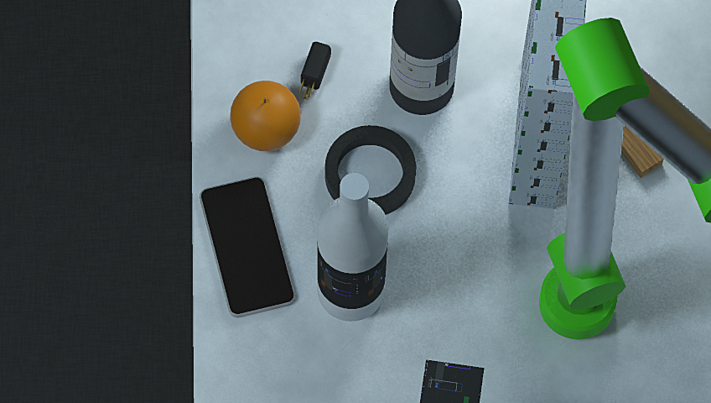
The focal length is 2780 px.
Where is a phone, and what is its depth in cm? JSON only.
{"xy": [247, 247], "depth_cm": 315.4}
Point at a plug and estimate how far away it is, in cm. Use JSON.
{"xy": [314, 67], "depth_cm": 321.7}
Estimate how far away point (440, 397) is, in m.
2.866
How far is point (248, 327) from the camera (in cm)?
312.6
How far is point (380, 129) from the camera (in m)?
3.195
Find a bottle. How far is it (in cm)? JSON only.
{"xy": [352, 252], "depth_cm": 294.9}
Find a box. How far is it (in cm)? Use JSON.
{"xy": [543, 105], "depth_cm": 293.1}
